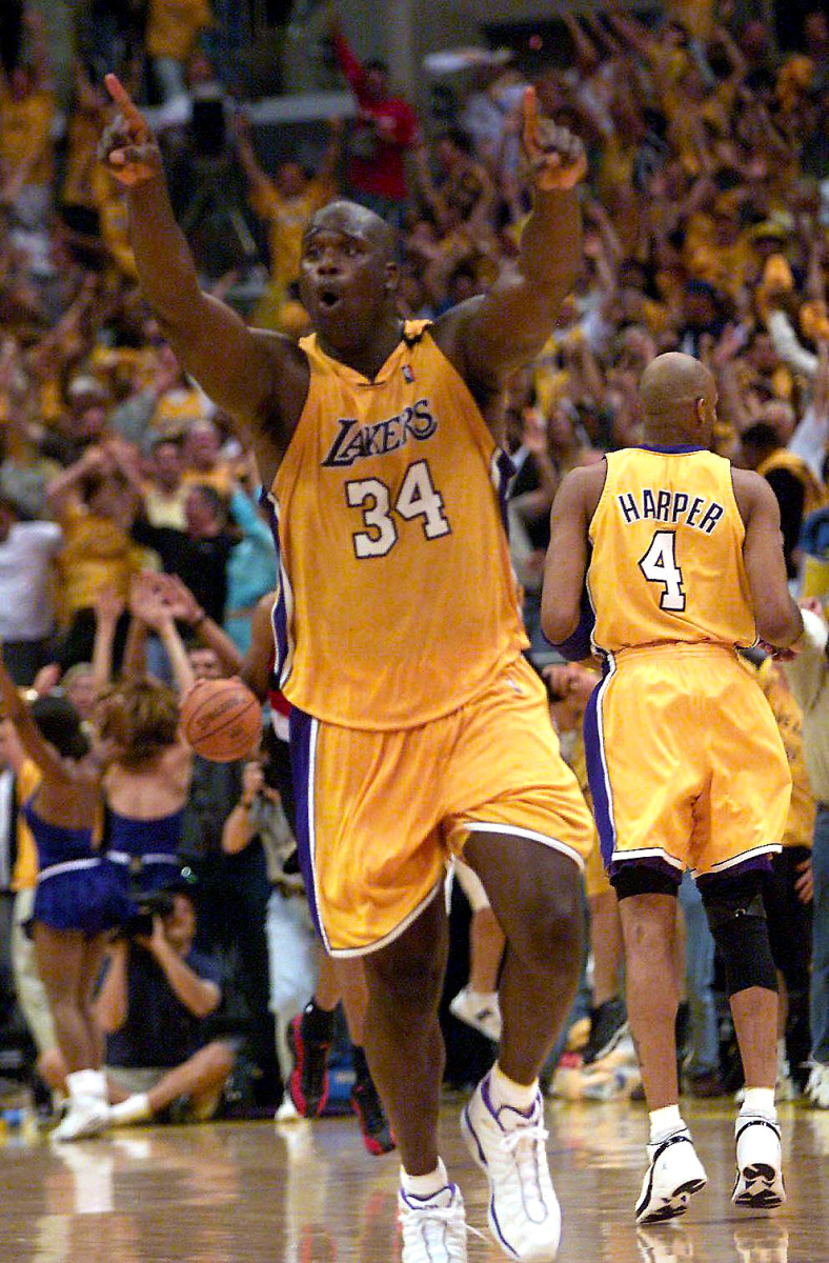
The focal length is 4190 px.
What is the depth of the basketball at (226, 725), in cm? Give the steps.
Edge pixels: (221, 678), (221, 763)
Actual size ≈ 24.3 cm
Size in the image = 763 - 678 = 85 px
Depth = focal length · actual size / size in the image = 4190 · 24.3 / 85 = 1197.8 cm
